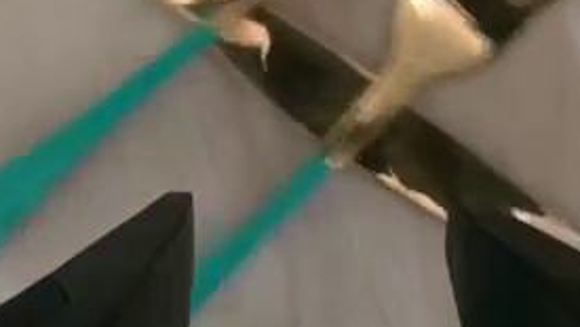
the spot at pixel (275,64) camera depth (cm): 15.2
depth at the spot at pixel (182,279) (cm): 9.2
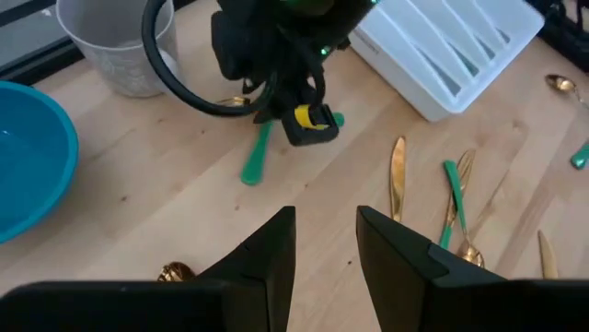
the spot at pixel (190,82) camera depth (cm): 37.6
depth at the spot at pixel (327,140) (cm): 28.5
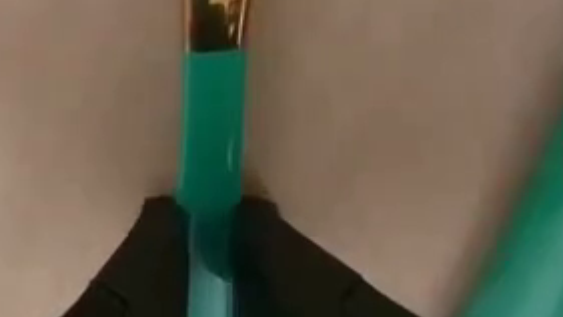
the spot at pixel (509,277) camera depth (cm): 11.2
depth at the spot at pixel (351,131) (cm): 10.1
